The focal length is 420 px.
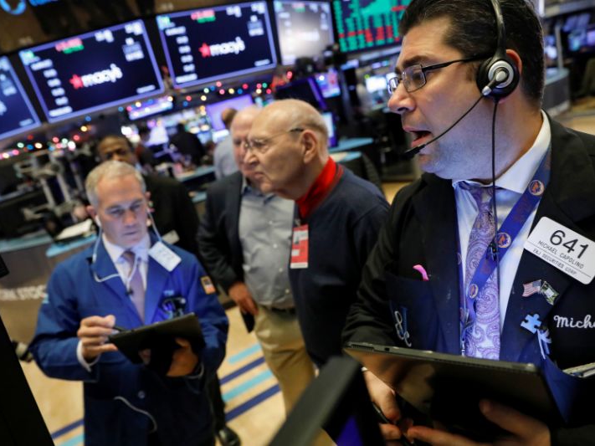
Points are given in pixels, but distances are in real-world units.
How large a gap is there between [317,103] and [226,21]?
182cm

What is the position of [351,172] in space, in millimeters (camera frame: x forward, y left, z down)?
(2034, -260, -244)

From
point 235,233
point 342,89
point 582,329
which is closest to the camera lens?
point 582,329

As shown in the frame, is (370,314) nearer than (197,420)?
Yes

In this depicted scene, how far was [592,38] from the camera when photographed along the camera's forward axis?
45.2ft

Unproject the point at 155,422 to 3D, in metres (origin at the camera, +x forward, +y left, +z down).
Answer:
(1.67, 0.56, 0.79)

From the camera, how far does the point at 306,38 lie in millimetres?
5323

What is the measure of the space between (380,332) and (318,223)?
0.69m

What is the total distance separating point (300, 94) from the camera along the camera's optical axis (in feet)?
18.5

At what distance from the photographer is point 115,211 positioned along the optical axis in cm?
179

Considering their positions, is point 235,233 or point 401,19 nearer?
point 401,19

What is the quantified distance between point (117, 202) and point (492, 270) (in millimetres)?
1466

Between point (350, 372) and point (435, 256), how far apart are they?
2.86 ft

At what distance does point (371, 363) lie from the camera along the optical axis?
2.88 feet

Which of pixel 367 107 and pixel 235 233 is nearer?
pixel 235 233

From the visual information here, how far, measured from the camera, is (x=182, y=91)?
452 cm

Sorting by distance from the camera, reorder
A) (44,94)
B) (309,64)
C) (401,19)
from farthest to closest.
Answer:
(309,64)
(44,94)
(401,19)

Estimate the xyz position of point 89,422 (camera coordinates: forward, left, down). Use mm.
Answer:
(1697, 832, 799)

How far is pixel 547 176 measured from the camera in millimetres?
986

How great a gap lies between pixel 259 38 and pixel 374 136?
13.3 ft

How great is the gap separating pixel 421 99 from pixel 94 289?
1.45 meters

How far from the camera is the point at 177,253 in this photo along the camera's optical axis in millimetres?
1922

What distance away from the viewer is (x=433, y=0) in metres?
1.05
